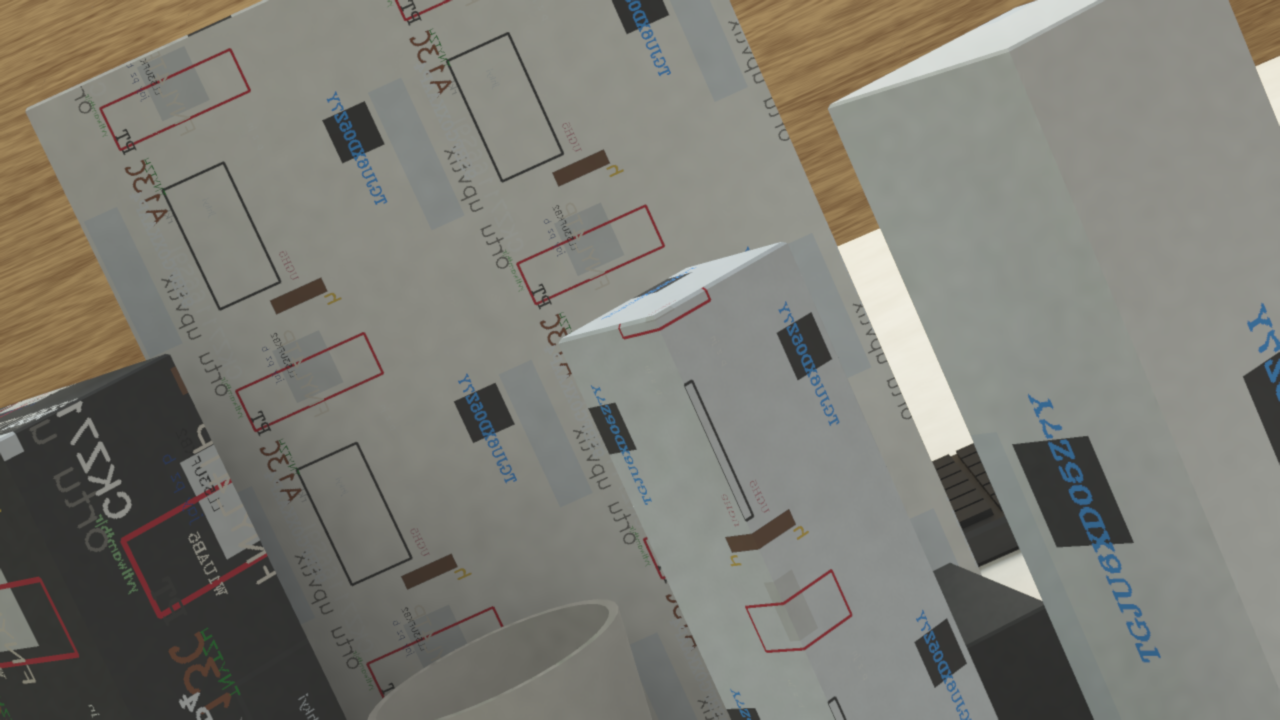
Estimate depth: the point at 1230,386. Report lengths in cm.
61.4 cm

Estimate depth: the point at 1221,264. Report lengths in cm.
61.7 cm

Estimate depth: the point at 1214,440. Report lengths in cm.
61.0 cm

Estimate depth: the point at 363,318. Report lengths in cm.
79.7 cm

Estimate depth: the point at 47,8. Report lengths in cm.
352.7 cm

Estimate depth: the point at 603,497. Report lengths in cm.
80.8 cm

